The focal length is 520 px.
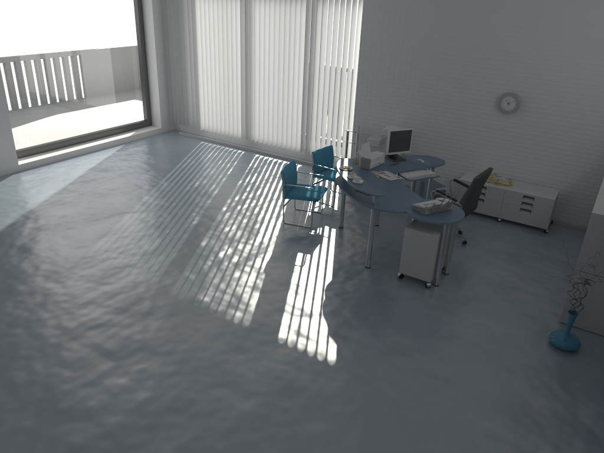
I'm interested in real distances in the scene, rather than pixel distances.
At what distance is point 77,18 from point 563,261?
824 cm

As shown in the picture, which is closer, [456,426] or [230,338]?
[456,426]

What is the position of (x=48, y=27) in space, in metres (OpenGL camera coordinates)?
(-4.04, 3.17, -8.32)

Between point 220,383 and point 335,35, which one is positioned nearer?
point 220,383

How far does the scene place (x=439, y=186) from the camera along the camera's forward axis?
707 centimetres

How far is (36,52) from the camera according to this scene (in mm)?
8268

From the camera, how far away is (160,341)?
4507 mm

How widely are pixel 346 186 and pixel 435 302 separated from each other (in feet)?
5.38

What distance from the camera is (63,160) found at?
8753mm

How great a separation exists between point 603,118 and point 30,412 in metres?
6.82

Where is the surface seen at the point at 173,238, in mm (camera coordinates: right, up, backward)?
(-1543, -145, -6292)

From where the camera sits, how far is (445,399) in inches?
158

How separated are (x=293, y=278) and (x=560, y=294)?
2803mm

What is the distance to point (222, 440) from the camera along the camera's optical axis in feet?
11.7

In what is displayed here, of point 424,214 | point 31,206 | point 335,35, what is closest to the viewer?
point 424,214

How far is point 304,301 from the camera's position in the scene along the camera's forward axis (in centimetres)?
516

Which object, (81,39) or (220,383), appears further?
(81,39)

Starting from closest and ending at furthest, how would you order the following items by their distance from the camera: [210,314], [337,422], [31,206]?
[337,422], [210,314], [31,206]

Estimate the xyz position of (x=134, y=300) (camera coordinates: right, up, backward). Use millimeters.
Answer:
(-1618, -716, -5063)

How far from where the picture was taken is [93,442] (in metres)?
3.51

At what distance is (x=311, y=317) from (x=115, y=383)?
70.7 inches

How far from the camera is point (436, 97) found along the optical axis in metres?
7.47

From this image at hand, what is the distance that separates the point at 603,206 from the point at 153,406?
414 centimetres
